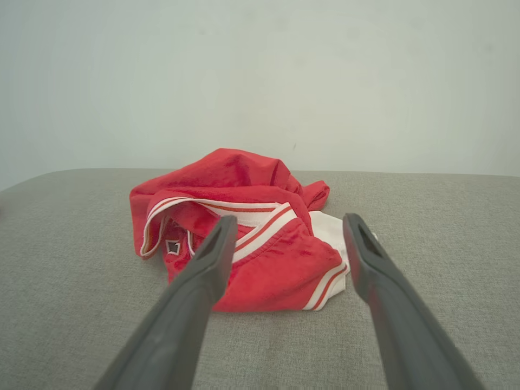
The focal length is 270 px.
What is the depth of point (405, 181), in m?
0.44
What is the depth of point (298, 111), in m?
0.62
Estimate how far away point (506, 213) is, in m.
0.34
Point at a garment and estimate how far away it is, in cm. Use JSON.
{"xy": [290, 266], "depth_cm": 21.8}
